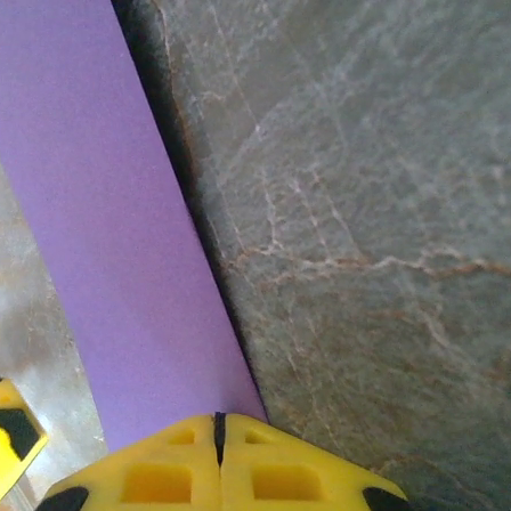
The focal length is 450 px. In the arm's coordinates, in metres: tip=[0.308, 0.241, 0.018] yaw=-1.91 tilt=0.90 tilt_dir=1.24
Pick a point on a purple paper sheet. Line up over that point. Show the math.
Purple paper sheet: pixel (58, 96)
Going straight down, the gripper lands at: (233, 433)
Error right in the image ≈ -0.067 m
Error up in the image ≈ 0.062 m
Image right, in the arm's axes = (cos(yaw), sin(yaw)) = (cos(-1.91), sin(-1.91)) = (-0.333, -0.943)
Image up, in the arm's axes = (-sin(yaw), cos(yaw)) = (0.943, -0.333)
Move = error right · image right + error up · image up = -0.067 · (-0.333, -0.943) + 0.062 · (0.943, -0.333) = (0.081, 0.043) m
Target = tip + move = (0.308, 0.241) + (0.081, 0.043) = (0.389, 0.284) m
Length of the move = √(0.081² + 0.043²) = 0.092 m
Lined up already (within 0.02 m)? 0.092 ≥ 0.02, so no
